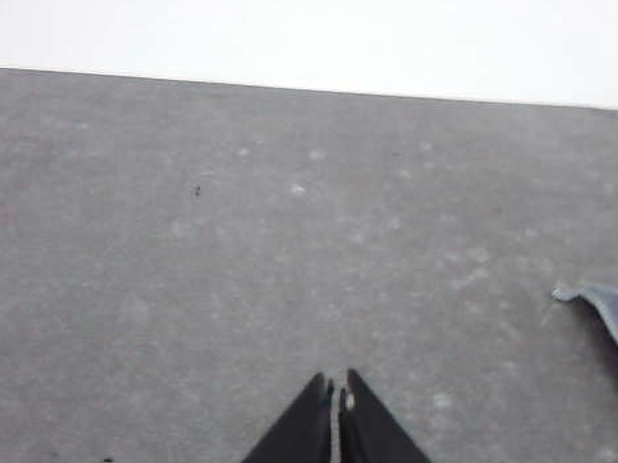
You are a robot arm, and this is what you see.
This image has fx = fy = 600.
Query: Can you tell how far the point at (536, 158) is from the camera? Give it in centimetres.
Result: Approximately 58 centimetres.
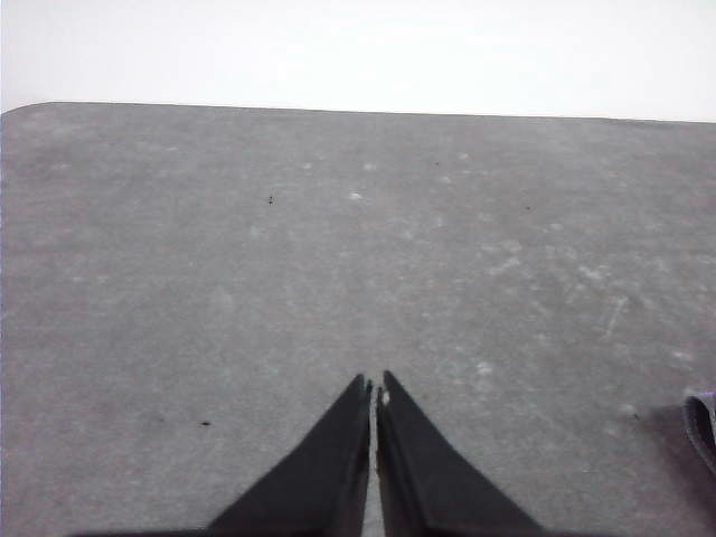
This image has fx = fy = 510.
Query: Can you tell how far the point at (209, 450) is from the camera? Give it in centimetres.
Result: Approximately 24 centimetres.
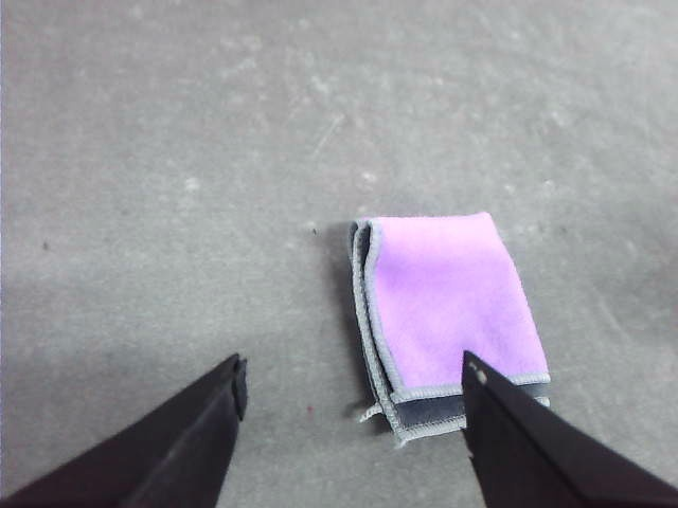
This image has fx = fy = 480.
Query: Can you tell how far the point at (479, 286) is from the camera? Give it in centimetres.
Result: Approximately 32 centimetres.
